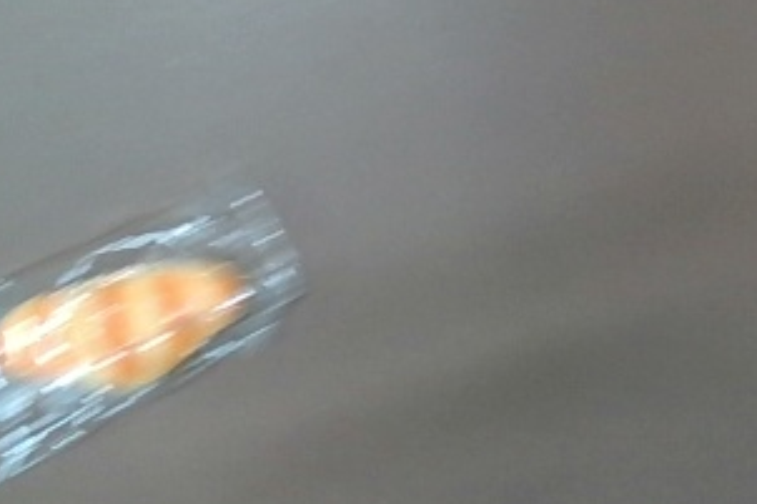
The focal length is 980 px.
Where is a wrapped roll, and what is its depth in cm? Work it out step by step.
Position in the image: (109, 327)
Edges: (67, 250), (142, 401)
Span in the image = sqrt((142 - 67)^2 + (401 - 250)^2) = 169 px
Actual span: about 8.8 cm
Depth = focal length * actual span / span in the image = 980 * 8.8 / 169 = 51.0 cm
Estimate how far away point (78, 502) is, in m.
0.535
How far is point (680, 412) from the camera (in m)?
0.566
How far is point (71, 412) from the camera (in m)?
0.518
